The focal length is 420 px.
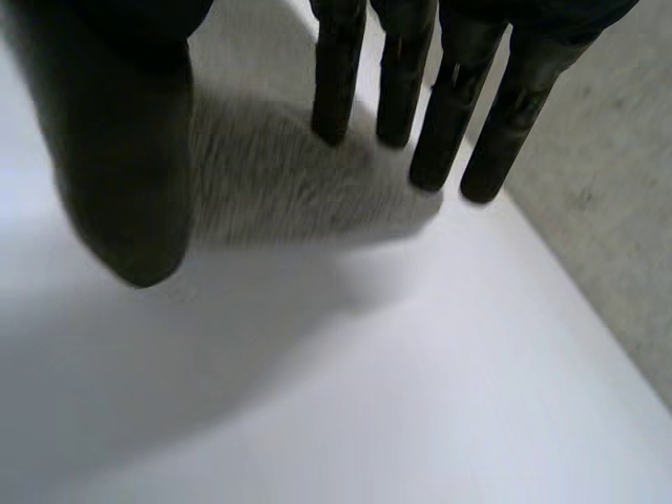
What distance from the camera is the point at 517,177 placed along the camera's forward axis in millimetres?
581

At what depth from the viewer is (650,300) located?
50.0 centimetres

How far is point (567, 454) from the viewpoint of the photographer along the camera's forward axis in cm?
25.6

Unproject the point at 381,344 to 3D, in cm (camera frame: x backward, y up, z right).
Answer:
(-20.2, -4.7, 2.4)

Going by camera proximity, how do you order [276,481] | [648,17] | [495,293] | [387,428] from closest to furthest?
1. [276,481]
2. [387,428]
3. [495,293]
4. [648,17]

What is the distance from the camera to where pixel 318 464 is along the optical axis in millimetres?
142

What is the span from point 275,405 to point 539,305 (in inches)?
12.83

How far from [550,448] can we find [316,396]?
0.565ft

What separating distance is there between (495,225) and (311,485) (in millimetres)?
384

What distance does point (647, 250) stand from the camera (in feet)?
1.630

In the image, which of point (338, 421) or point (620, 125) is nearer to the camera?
point (338, 421)

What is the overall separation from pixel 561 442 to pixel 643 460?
151 mm

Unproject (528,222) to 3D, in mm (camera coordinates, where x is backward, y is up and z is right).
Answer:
(-574, 37, 274)

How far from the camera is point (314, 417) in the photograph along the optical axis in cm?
15.6

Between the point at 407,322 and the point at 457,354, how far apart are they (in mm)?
40

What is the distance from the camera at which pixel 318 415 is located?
0.516 feet

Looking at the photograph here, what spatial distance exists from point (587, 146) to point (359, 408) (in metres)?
0.515

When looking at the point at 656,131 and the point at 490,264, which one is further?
the point at 656,131

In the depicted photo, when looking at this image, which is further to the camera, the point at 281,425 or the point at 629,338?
the point at 629,338

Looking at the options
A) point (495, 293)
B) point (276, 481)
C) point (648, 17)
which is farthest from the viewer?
point (648, 17)

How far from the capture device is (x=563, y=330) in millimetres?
395

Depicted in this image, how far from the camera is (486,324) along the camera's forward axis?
0.288 m

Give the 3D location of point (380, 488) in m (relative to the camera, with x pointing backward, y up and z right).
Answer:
(-0.154, -0.090, 0.018)
